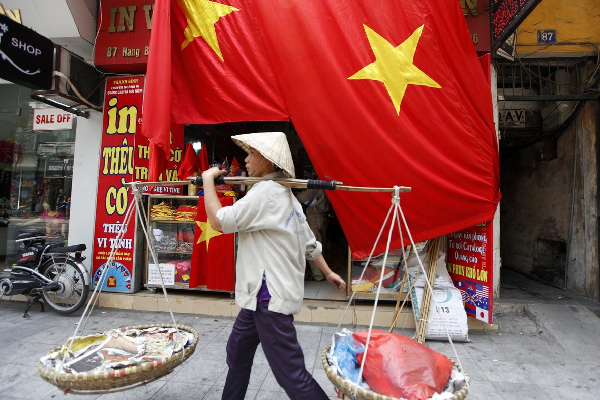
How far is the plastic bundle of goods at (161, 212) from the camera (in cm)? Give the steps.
Edges: (150, 210), (176, 210)
Physical size ~ 36.8 cm
Size in the image = 176 - 150 = 26 px
Focal length ~ 340 px
Distance = focal length * physical size / size in the image = 340 * 36.8 / 26 = 481.2 cm
